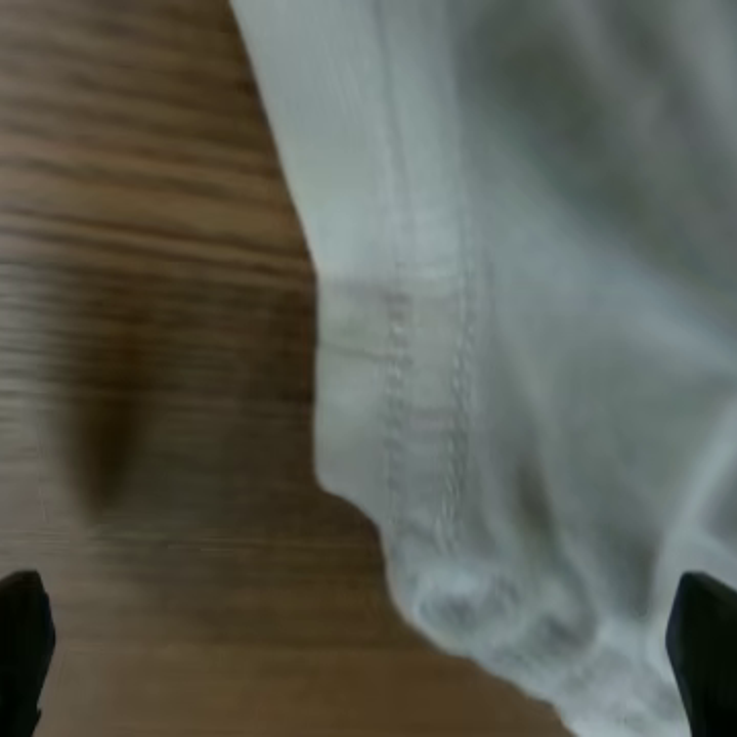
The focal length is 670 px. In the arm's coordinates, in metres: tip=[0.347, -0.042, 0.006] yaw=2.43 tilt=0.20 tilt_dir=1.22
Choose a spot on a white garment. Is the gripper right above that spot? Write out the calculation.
White garment: at (658, 207)
Going straight down, the gripper lands at: (351, 506)
Error right in the image ≈ 0.039 m
Error up in the image ≈ 0.052 m
Image right, in the arm's axes = (cos(yaw), sin(yaw)) = (cos(2.43), sin(2.43)) = (-0.757, 0.653)
Image up, in the arm's axes = (-sin(yaw), cos(yaw)) = (-0.653, -0.757)
Move = error right * image right + error up * image up = 0.039 * (-0.757, 0.653) + 0.052 * (-0.653, -0.757) = (-0.063, -0.014) m
New position = tip + move = (0.347, -0.042) + (-0.063, -0.014) = (0.284, -0.056) m
Length of the move = sqrt((-0.063)^2 + (-0.014)^2) = 0.065 m
Lined up (within 0.02 m)? 0.065 >= 0.02, so no
